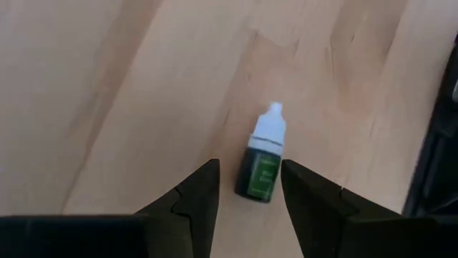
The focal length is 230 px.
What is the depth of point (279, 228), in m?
0.139
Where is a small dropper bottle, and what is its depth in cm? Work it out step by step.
Pixel: (260, 165)
Opposite edges: (251, 199), (276, 102)
Size in pixels = √((276 − 251)² + (199 − 102)²) = 100 px
Real size ≈ 5.3 cm
Depth = focal length × real size / size in pixels = 230 × 5.3 / 100 = 12.2 cm
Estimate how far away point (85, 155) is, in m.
0.103
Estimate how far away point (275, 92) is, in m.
0.134
